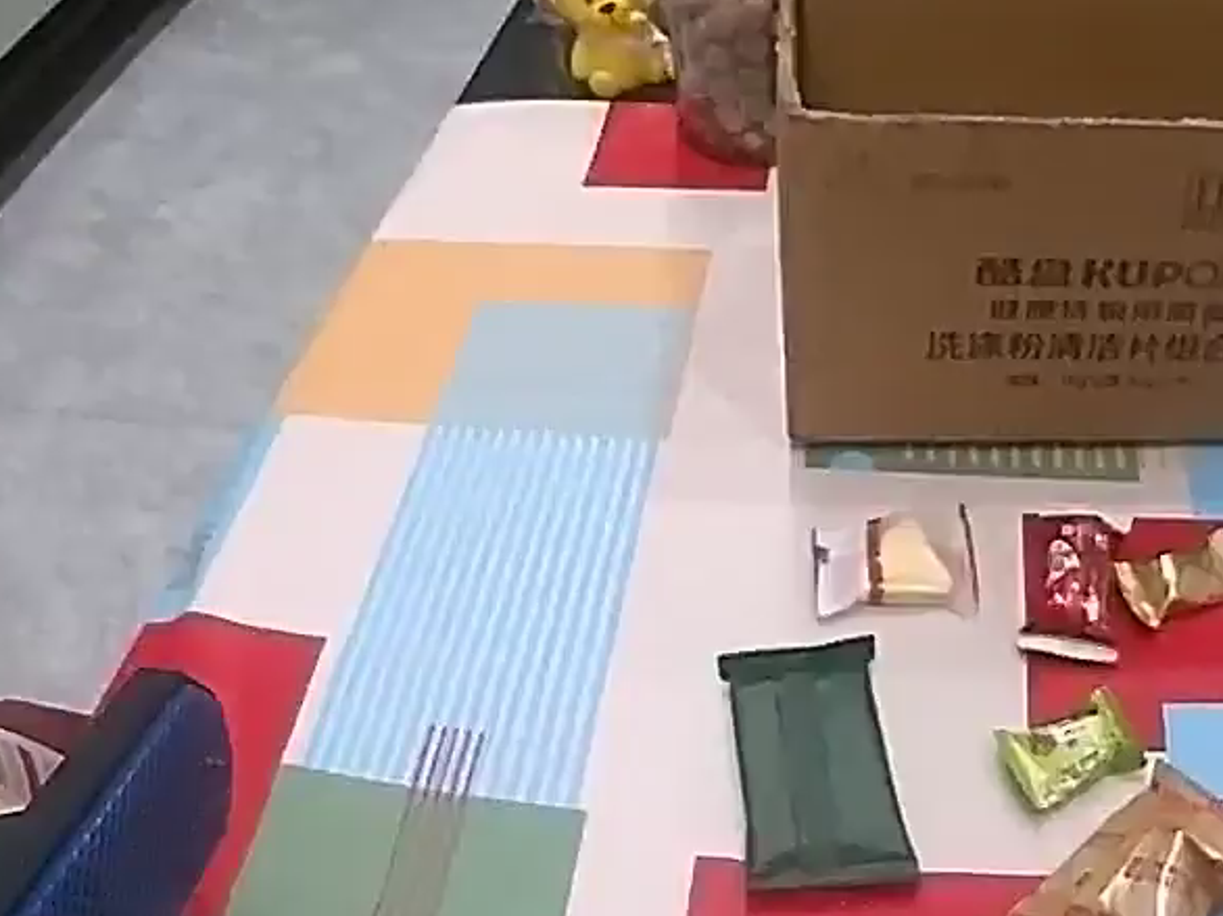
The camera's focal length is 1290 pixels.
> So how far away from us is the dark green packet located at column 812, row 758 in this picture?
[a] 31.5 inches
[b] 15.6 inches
b
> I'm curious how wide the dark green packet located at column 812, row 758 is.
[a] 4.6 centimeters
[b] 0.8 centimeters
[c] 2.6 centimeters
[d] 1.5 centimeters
a
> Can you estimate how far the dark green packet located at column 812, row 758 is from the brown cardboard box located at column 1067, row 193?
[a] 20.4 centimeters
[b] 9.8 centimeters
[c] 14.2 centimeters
a
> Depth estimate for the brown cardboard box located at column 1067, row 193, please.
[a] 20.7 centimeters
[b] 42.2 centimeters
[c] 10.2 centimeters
b
